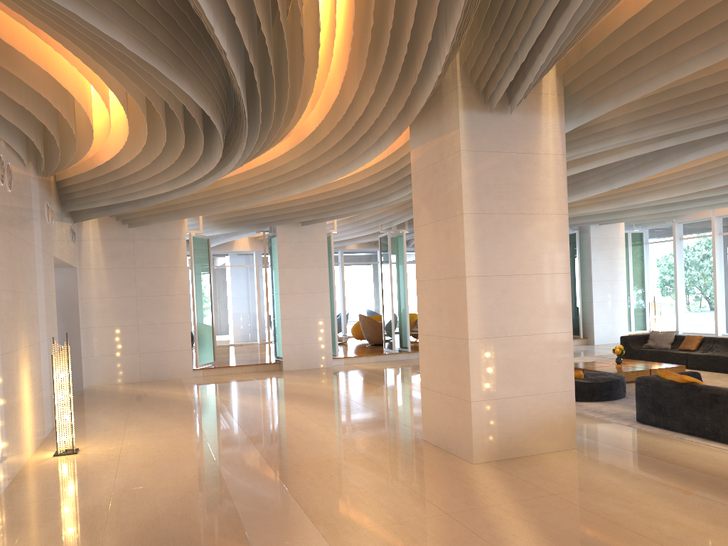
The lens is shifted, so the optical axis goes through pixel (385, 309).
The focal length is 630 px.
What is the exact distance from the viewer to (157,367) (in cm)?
1454

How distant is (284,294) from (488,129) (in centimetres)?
970

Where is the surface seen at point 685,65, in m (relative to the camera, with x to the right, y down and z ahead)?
(2.59, -2.10, 5.44)

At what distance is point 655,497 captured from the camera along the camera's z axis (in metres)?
5.09

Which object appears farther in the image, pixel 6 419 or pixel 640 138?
pixel 640 138

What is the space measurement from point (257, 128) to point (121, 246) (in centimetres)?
839

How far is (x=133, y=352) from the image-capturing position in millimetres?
14360

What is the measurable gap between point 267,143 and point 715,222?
13.9 meters

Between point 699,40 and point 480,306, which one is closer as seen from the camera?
point 699,40

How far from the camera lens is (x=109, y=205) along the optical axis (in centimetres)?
1202

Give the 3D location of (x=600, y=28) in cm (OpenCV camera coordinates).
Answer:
(192, -252, 566)

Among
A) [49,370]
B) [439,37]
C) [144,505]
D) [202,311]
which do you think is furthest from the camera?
[202,311]

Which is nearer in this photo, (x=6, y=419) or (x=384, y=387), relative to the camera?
(x=6, y=419)

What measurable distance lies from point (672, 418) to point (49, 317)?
28.4ft

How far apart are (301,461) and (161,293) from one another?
9.18 meters

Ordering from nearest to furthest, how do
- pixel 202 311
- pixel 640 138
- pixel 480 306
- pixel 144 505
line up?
1. pixel 144 505
2. pixel 480 306
3. pixel 640 138
4. pixel 202 311

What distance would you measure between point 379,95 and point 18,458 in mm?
5522

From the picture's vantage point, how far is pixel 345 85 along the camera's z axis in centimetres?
707

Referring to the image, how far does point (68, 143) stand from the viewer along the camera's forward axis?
9057mm

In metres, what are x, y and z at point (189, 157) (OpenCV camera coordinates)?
(-2.69, -2.08, 8.62)

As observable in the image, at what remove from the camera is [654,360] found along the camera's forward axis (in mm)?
13181

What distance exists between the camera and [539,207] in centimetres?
656

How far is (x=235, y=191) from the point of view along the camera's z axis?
11.6m
